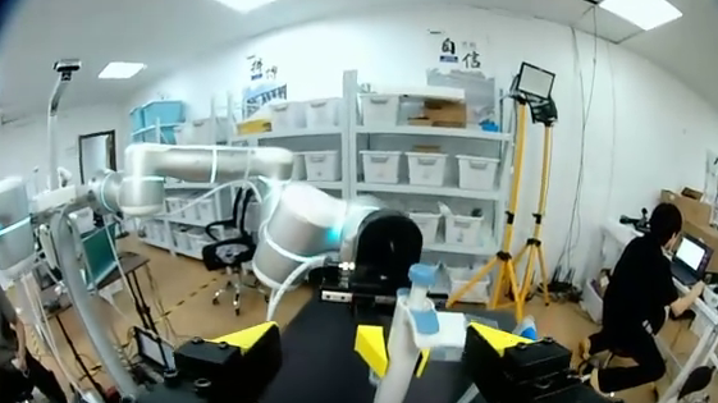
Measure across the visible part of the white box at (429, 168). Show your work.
Physical span ≈ 25.0 cm
Opposite edges: (408, 168), (444, 168)
Span in pixels = 444 - 408 = 36 px
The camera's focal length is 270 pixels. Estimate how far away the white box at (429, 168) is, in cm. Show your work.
Distance from the camera = focal length × physical span / span in pixels = 270 × 25.0 / 36 = 187.5 cm
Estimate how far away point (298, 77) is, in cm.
231.0
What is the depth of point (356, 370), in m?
0.590
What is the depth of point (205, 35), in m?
1.968
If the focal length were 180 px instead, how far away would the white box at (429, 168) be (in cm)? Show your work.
Distance from the camera = focal length × physical span / span in pixels = 180 × 25.0 / 36 = 125.0 cm
